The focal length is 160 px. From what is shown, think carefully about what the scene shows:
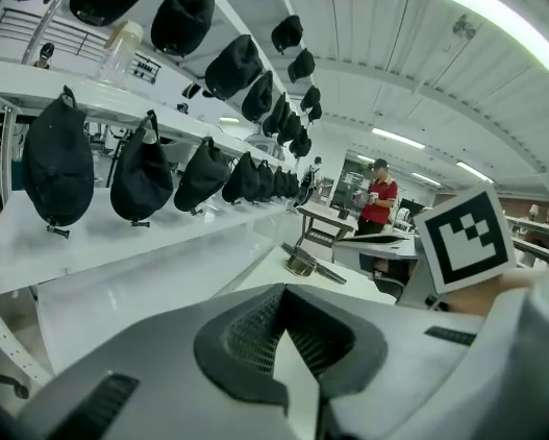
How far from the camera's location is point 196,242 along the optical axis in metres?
1.405

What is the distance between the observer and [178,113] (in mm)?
350

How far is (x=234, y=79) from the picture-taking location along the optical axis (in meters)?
0.392

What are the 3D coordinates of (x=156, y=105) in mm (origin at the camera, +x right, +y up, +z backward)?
(-298, 276, -285)

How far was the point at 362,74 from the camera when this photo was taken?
1.532 metres

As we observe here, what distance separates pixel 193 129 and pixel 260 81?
0.400m

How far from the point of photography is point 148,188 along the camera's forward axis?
0.320 m

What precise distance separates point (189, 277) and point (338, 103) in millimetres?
4028

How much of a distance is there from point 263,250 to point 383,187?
5.199ft

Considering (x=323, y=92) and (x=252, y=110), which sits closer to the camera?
(x=252, y=110)

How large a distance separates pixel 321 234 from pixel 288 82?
1.850m

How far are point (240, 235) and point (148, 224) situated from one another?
145.8 centimetres

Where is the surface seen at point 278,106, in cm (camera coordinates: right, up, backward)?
(1.7, 63.5, -76.2)

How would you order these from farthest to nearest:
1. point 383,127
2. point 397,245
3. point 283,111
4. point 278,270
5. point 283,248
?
point 383,127 > point 283,111 > point 283,248 > point 278,270 > point 397,245

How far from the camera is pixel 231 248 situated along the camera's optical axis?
1.521m

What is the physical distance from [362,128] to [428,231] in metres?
4.536

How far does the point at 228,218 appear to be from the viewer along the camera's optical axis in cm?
80.1

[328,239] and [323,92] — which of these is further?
[323,92]

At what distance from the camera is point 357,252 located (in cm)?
16.1

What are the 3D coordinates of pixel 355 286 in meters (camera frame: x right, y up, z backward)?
(0.177, -0.149, -0.313)

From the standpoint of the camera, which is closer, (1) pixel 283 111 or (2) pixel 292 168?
(1) pixel 283 111

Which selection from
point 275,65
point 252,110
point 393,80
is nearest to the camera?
point 252,110

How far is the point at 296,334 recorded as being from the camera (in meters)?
0.093
